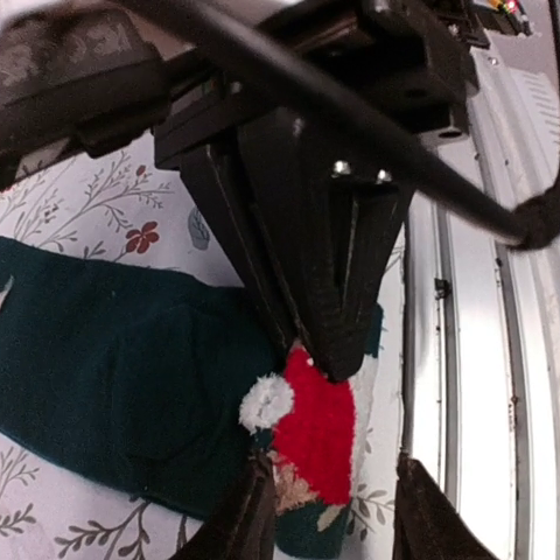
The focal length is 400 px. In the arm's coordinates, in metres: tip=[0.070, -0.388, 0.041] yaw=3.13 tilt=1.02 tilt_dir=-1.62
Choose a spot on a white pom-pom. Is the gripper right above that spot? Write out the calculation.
White pom-pom: at (268, 401)
Where the gripper would land: (333, 477)
Offset right in the picture ≈ -0.018 m
Offset up in the picture ≈ 0.021 m
Picture right, in the arm's axes = (cos(yaw), sin(yaw)) = (cos(3.13), sin(3.13)) = (-1.000, 0.012)
Picture up, in the arm's axes = (-sin(yaw), cos(yaw)) = (-0.012, -1.000)
Move = offset right * picture right + offset up * picture up = -0.018 * (-1.000, 0.012) + 0.021 * (-0.012, -1.000) = (0.018, -0.021) m
New position = tip + move = (0.070, -0.388) + (0.018, -0.021) = (0.088, -0.409) m
Length of the move = sqrt(0.018^2 + (-0.021)^2) = 0.028 m
Lined up (within 0.02 m)? 0.028 >= 0.02, so no
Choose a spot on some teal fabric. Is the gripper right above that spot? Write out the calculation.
Teal fabric: at (120, 370)
Where the gripper would land: (333, 477)
Offset right in the picture ≈ -0.074 m
Offset up in the picture ≈ 0.031 m
Picture right, in the arm's axes = (cos(yaw), sin(yaw)) = (cos(3.13), sin(3.13)) = (-1.000, 0.012)
Picture up, in the arm's axes = (-sin(yaw), cos(yaw)) = (-0.012, -1.000)
Move = offset right * picture right + offset up * picture up = -0.074 * (-1.000, 0.012) + 0.031 * (-0.012, -1.000) = (0.074, -0.032) m
New position = tip + move = (0.070, -0.388) + (0.074, -0.032) = (0.144, -0.420) m
Length of the move = sqrt(0.074^2 + (-0.032)^2) = 0.081 m
Lined up (within 0.02 m)? 0.081 >= 0.02, so no
